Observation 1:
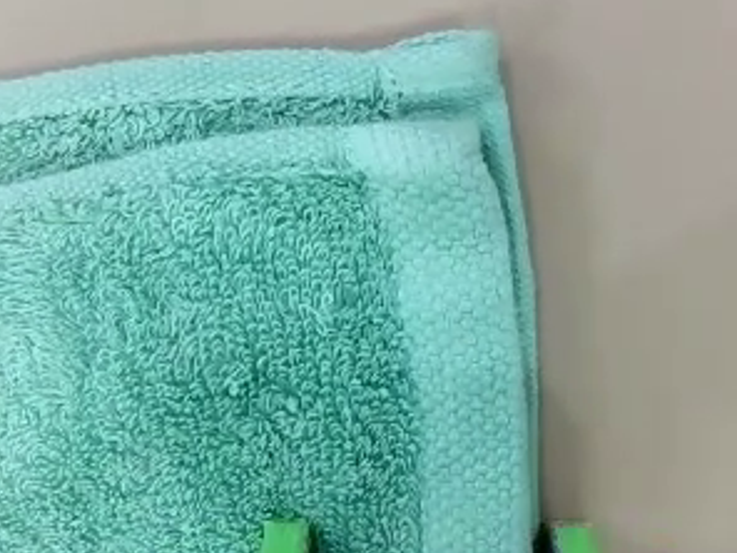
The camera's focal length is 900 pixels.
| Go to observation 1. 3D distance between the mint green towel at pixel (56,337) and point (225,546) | 1.8 inches. |
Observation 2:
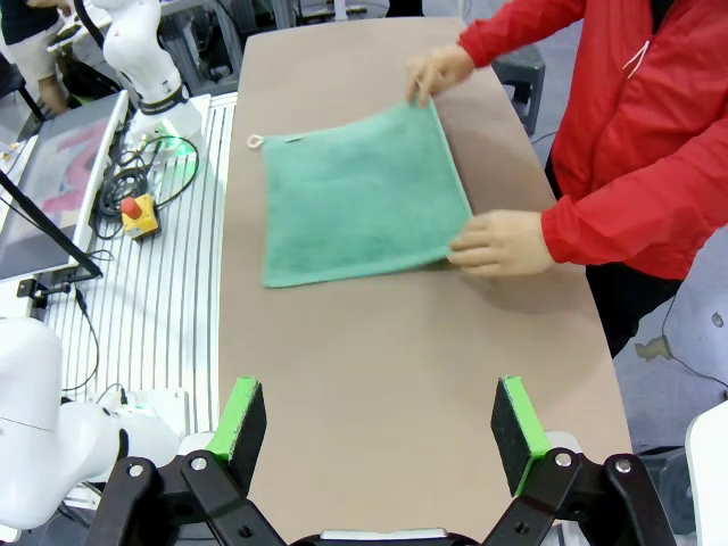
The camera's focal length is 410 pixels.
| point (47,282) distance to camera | 31.0 inches. |
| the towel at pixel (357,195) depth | 27.7 inches. |
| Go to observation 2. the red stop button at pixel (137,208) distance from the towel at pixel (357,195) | 19.2 inches. |
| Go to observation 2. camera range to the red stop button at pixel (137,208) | 31.1 inches. |
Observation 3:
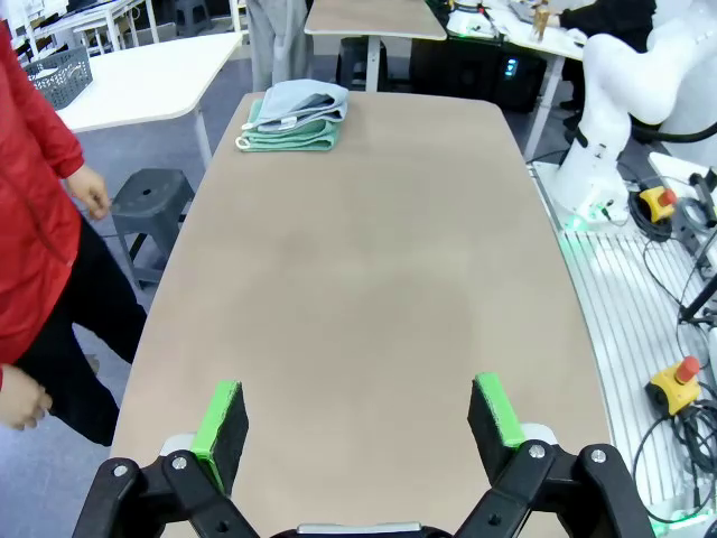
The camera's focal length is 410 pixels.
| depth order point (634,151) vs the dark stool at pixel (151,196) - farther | Point (634,151). |
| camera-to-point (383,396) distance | 17.5 inches. |
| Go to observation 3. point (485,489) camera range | 14.9 inches. |
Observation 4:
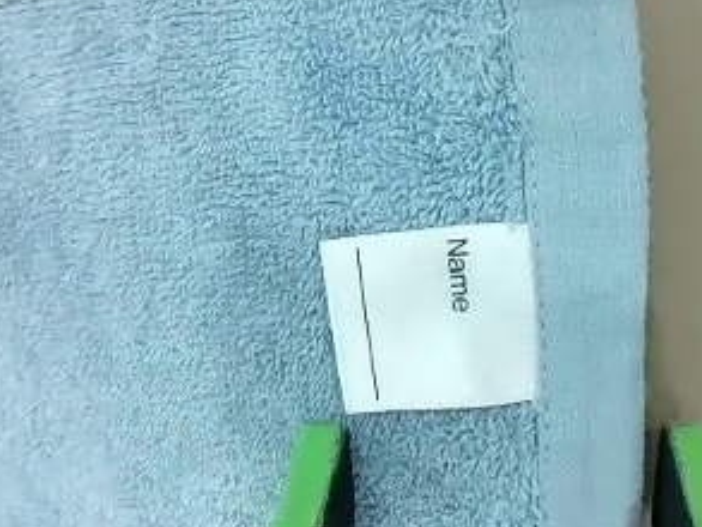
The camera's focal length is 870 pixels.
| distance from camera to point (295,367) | 5.9 inches. |
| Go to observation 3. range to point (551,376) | 18.1 inches. |
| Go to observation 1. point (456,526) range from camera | 5.6 inches. |
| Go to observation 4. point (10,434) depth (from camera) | 6.7 inches. |
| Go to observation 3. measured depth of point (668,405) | 20.7 inches. |
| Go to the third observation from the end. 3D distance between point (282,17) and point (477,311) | 70.3 inches. |
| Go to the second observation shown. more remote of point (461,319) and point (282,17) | Point (282,17). |
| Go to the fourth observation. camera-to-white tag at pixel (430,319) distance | 5.5 inches. |
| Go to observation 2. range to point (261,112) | 32.1 inches. |
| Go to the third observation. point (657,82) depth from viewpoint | 20.0 inches. |
